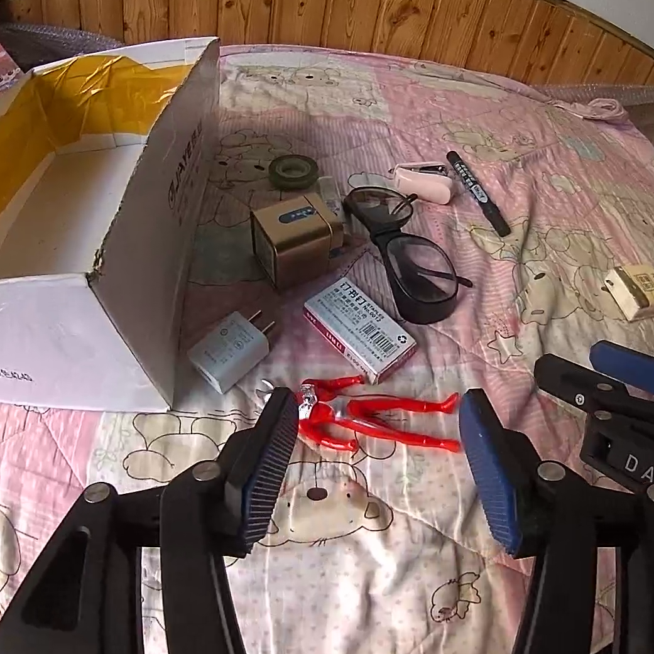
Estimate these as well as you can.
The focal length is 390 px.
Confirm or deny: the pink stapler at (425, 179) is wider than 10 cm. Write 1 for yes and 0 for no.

0

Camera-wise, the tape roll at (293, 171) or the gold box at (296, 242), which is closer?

the gold box

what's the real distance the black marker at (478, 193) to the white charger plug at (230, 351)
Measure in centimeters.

29 cm

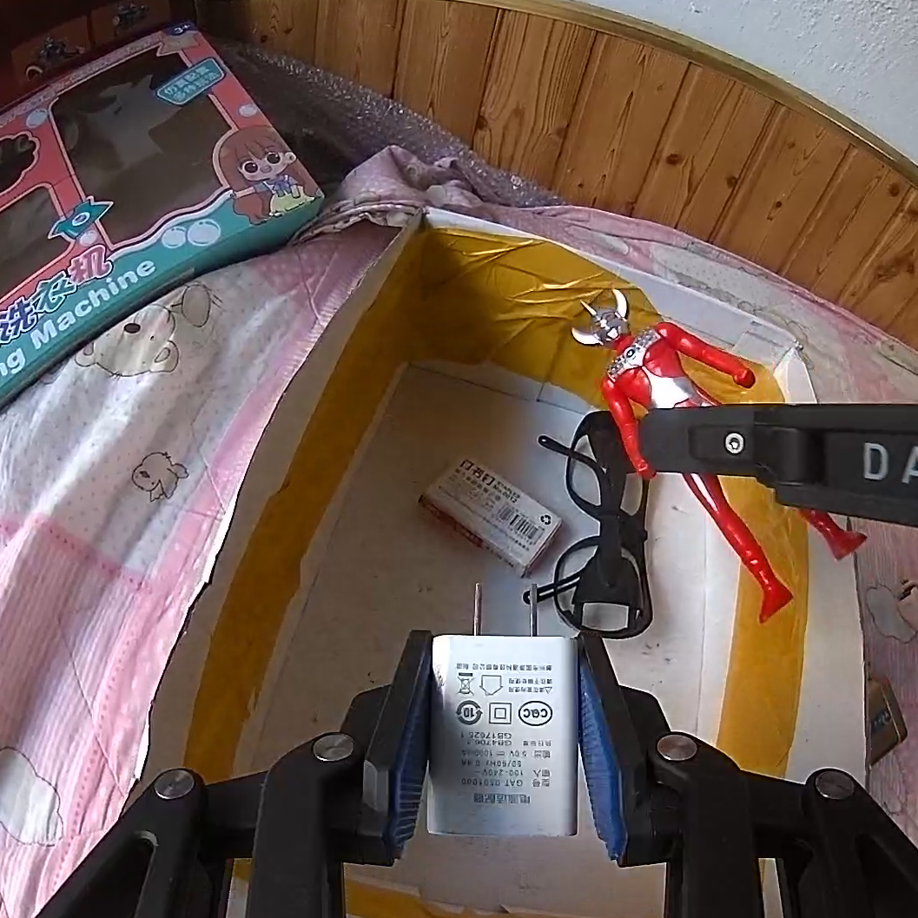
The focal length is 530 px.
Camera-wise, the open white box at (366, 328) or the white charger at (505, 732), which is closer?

the white charger

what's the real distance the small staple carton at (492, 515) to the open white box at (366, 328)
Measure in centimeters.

12 cm

